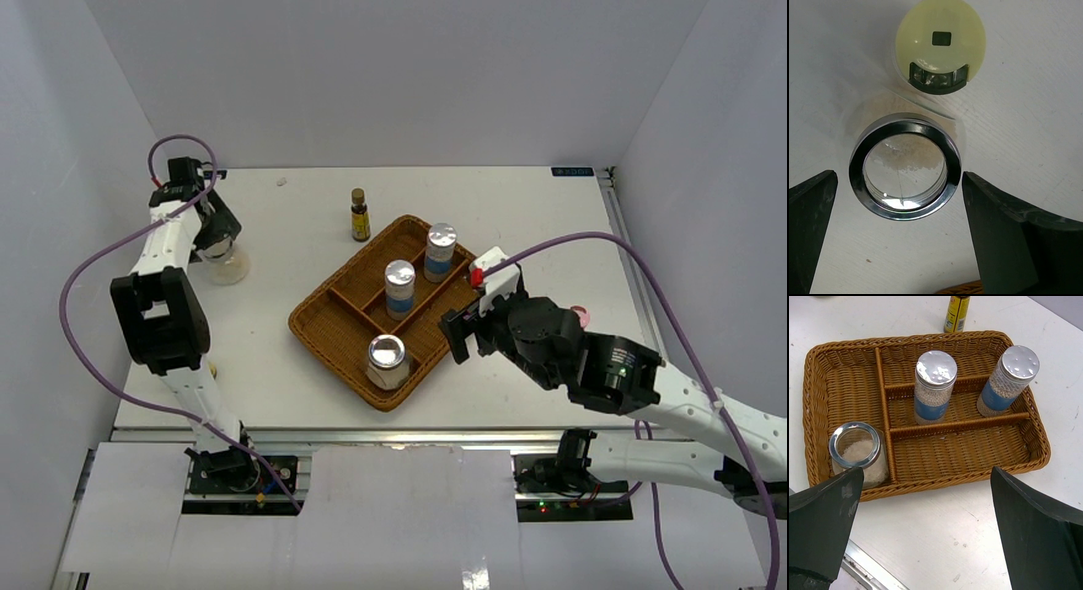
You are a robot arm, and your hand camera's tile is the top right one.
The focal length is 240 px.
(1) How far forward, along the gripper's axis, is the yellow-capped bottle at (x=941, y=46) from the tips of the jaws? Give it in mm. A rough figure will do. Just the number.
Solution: 35
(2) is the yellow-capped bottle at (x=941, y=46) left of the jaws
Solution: No.
